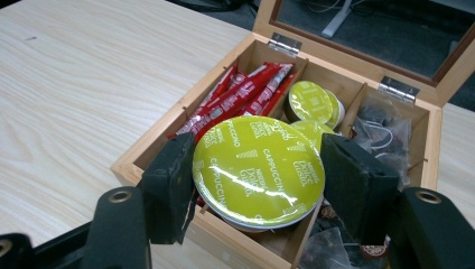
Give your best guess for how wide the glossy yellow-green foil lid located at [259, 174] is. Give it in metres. Close to 0.045 metres.
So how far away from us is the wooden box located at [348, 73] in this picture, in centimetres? It's about 27.8 centimetres away.
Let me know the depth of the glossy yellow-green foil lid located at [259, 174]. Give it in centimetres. Somewhere near 8.1 centimetres.
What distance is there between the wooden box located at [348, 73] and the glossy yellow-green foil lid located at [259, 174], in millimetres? 246 millimetres
